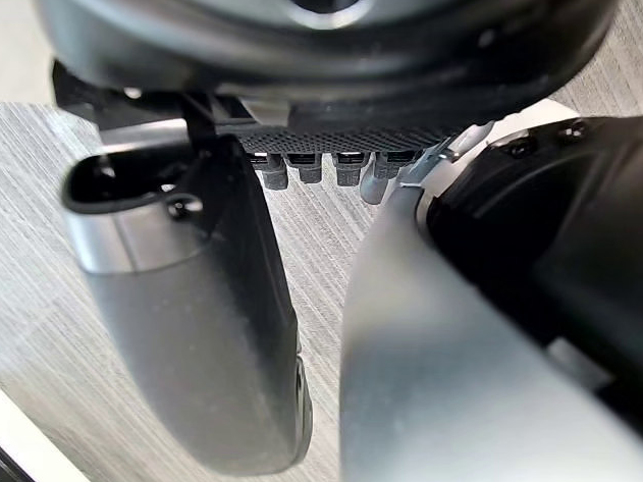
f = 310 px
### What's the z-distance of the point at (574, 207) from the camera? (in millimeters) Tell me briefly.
Looks like 62 millimeters.

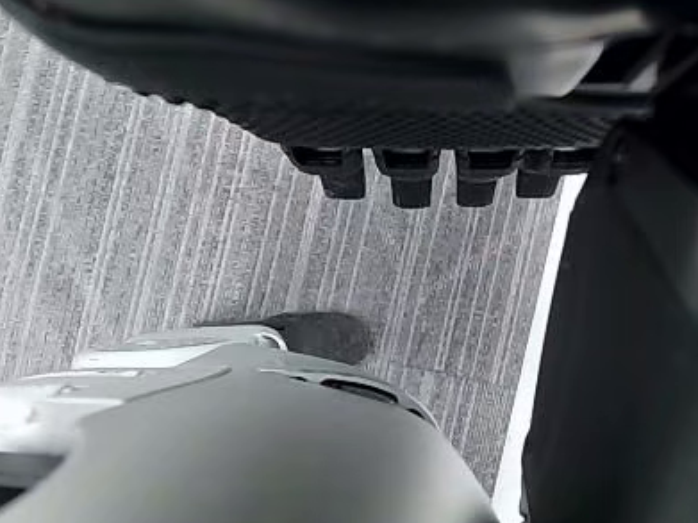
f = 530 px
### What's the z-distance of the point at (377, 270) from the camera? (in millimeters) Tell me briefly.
Looks like 578 millimeters.

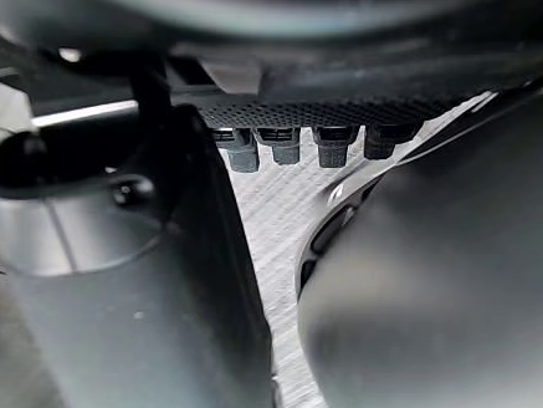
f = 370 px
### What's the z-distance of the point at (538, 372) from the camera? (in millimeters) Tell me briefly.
Looks like 62 millimeters.

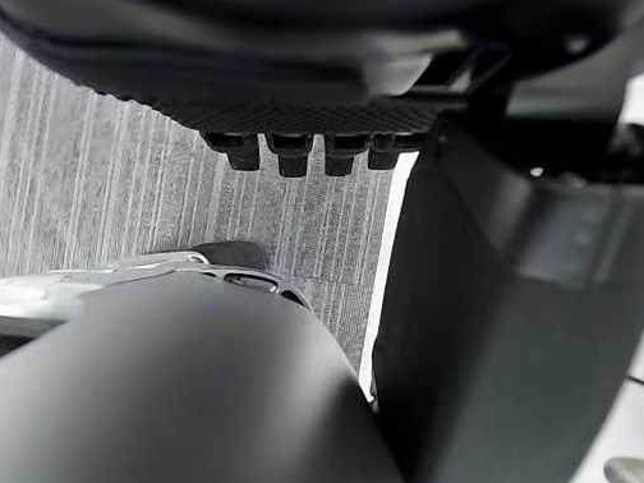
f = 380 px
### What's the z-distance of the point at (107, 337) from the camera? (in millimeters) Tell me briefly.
Looks like 78 millimeters.

